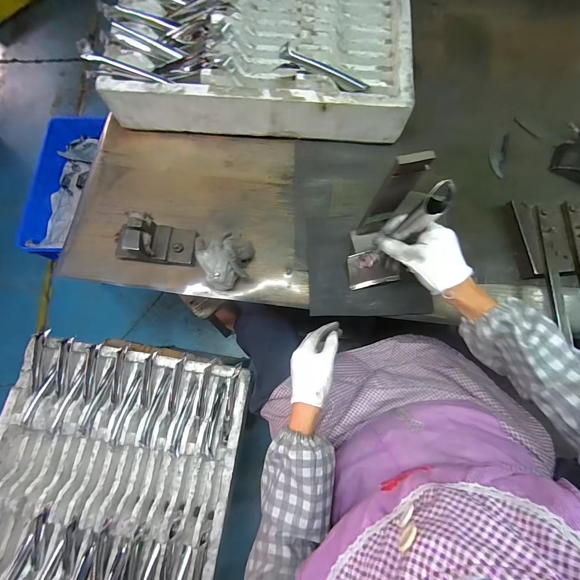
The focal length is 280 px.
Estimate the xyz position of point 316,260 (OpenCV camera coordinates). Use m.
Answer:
(0.047, -0.053, 0.499)

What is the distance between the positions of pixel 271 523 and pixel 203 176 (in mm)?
571

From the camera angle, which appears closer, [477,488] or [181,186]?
[477,488]

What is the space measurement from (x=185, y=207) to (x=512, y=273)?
23.90 inches

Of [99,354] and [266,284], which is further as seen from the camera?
[99,354]

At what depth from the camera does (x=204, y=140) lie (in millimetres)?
574

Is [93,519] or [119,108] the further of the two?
[93,519]

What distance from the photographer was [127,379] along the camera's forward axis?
698 millimetres

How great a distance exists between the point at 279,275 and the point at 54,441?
0.686 metres

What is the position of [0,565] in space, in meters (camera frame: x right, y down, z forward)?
(-0.618, 0.589, 0.601)

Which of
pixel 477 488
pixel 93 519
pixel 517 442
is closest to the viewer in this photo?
pixel 477 488

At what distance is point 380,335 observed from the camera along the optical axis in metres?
0.799

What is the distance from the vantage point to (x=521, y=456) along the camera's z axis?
0.359 meters

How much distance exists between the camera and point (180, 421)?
653 millimetres

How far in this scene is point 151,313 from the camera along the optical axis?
1.284 m

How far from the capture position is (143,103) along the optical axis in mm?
506

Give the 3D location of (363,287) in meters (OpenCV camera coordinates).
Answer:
(0.123, -0.005, 0.473)

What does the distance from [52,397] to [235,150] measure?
0.717 m

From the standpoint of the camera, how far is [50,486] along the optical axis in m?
0.635

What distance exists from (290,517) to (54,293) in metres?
1.468

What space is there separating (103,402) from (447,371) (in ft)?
2.454

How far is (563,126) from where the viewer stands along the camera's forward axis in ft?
1.810

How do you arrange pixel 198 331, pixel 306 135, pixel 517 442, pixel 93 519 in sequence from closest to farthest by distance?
pixel 517 442 < pixel 306 135 < pixel 93 519 < pixel 198 331
